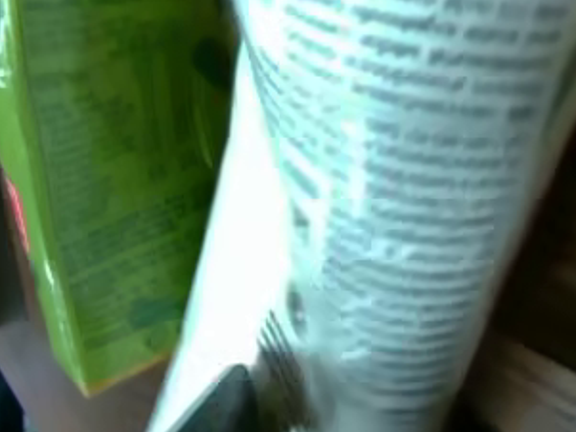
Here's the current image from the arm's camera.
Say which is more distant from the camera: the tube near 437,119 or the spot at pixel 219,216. the spot at pixel 219,216
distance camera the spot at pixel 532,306 approx. 9.6 centimeters
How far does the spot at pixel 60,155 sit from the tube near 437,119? approx. 7.2 centimeters
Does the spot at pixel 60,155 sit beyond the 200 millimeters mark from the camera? no
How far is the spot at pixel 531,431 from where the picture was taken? approx. 10.6 centimeters
